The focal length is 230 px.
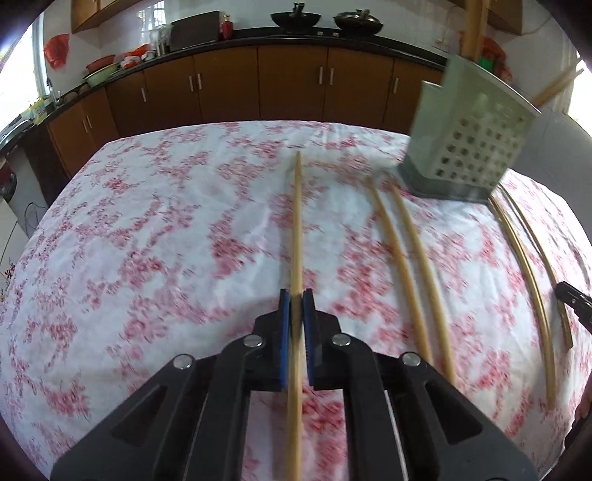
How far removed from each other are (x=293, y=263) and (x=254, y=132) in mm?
207

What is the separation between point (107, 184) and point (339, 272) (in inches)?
11.26

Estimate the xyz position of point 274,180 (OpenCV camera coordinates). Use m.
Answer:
(-0.019, -0.056, 0.203)

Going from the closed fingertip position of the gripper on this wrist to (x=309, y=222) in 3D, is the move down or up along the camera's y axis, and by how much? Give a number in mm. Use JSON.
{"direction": "up", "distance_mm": 49}

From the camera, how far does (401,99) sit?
1061 mm

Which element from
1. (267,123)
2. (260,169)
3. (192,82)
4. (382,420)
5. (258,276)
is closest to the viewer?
(382,420)

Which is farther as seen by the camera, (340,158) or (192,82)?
(192,82)

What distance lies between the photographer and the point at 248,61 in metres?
0.947

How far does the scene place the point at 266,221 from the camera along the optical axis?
17.0 cm

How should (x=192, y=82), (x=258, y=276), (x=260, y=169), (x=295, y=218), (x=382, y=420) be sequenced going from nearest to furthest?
(x=382, y=420), (x=258, y=276), (x=295, y=218), (x=260, y=169), (x=192, y=82)

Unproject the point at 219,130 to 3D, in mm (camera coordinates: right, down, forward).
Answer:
(-104, -154, 277)

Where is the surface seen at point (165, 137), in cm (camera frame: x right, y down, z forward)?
(-19.4, -15.5, 27.4)

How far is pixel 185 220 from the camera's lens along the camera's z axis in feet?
0.555

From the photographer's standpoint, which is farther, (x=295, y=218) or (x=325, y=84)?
(x=325, y=84)

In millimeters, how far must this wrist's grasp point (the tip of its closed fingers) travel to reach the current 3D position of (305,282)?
14

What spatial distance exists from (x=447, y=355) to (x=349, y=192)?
0.501ft

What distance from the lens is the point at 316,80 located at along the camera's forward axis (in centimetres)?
103.9

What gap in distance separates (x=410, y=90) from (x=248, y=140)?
1.312 metres

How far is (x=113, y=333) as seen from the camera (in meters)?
0.106

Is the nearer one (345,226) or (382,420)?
(382,420)

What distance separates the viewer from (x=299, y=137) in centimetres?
26.1

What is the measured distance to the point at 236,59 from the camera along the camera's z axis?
92.9cm

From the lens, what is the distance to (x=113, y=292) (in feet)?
0.406

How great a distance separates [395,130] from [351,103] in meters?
0.350

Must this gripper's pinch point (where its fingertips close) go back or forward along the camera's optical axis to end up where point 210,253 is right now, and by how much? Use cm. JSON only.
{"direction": "forward", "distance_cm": 2.0}

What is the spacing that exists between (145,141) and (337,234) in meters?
0.324

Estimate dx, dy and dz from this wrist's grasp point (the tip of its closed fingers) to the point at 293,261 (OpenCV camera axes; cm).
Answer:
(0.0, -2.2, 1.4)
